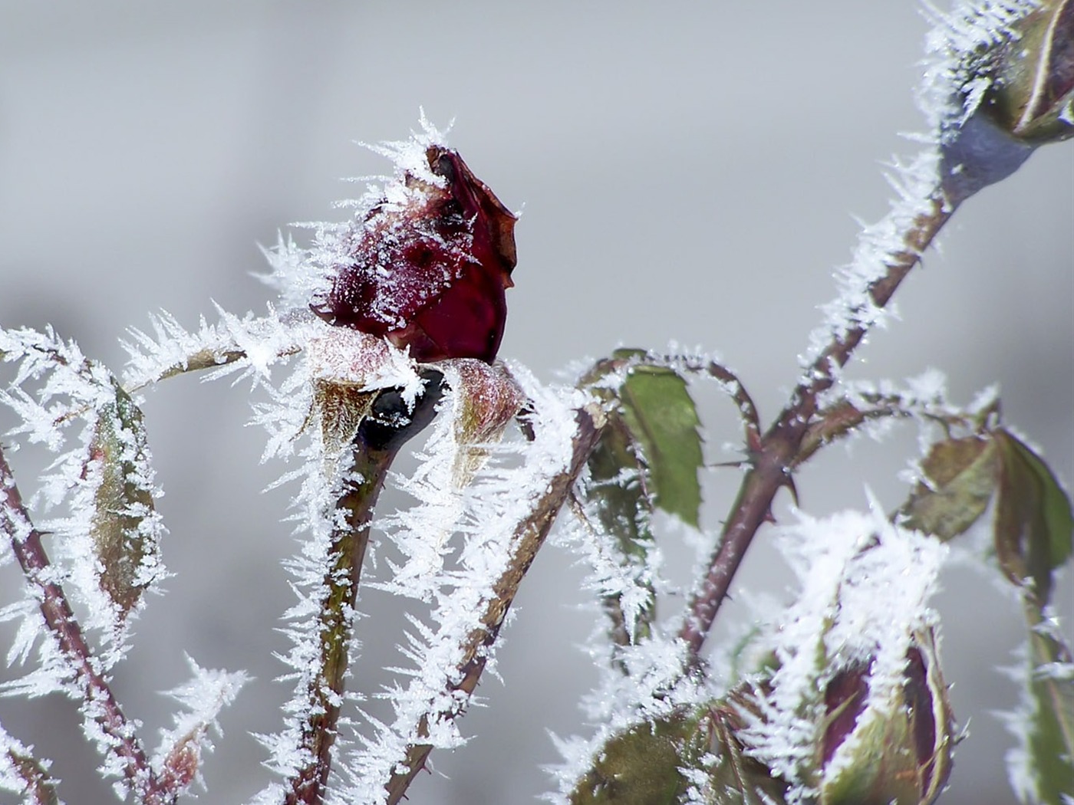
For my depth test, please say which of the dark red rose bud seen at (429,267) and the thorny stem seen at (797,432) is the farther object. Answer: the thorny stem
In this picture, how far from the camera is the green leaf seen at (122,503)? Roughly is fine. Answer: 140 millimeters
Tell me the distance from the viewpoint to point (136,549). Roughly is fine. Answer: 141 millimeters
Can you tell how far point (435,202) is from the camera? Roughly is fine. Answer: 145 millimeters
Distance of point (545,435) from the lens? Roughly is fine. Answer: 147 millimeters
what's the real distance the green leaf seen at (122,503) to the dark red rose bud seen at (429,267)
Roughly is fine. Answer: 50 millimeters
